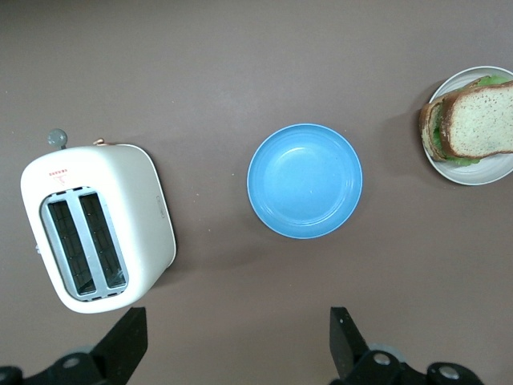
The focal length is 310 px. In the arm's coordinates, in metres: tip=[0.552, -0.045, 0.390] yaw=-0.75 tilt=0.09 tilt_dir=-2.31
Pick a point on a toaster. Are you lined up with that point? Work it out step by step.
Toaster: pixel (94, 200)
Where the gripper would land: (252, 193)
Error right in the picture ≈ -0.207 m
Error up in the picture ≈ 0.017 m (measured in the arm's xy plane; from this camera angle, the point appears below the landing spot)
Picture right, in the arm's axes = (cos(yaw), sin(yaw)) = (cos(-0.75), sin(-0.75)) = (0.732, -0.682)
Picture up, in the arm's axes = (-sin(yaw), cos(yaw)) = (0.682, 0.732)
Move = error right * picture right + error up * picture up = -0.207 * (0.732, -0.682) + 0.017 * (0.682, 0.732) = (-0.140, 0.154) m
Goal = tip + move = (0.552, -0.045) + (-0.140, 0.154) = (0.412, 0.109) m
Distance to move = sqrt((-0.140)^2 + 0.154^2) = 0.208 m
Lined up (within 0.02 m)? 0.208 >= 0.02, so no
